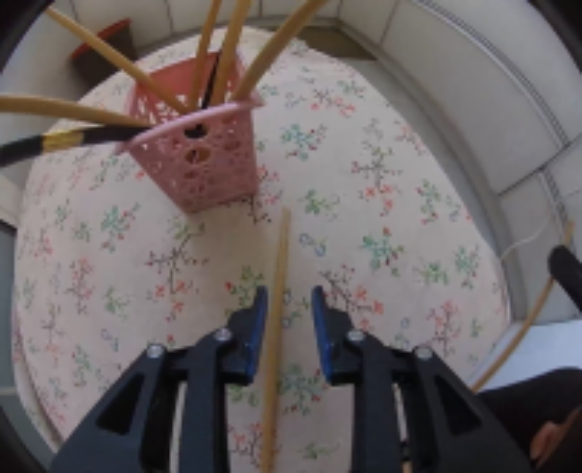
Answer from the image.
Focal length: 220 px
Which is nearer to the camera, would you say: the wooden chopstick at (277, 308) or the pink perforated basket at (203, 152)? The pink perforated basket
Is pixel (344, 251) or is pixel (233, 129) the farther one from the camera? Pixel (344, 251)
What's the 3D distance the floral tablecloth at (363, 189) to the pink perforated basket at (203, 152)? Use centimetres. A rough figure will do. 14cm
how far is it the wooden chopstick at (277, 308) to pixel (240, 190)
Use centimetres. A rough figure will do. 10cm
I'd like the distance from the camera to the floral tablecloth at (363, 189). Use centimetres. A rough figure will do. 20cm
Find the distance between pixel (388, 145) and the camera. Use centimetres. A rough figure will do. 22cm
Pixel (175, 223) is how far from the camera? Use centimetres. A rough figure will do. 17cm
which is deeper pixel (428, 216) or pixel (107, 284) Pixel (428, 216)
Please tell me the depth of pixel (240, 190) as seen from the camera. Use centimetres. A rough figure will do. 18cm
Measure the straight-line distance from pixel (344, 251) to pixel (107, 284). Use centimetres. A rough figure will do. 22cm
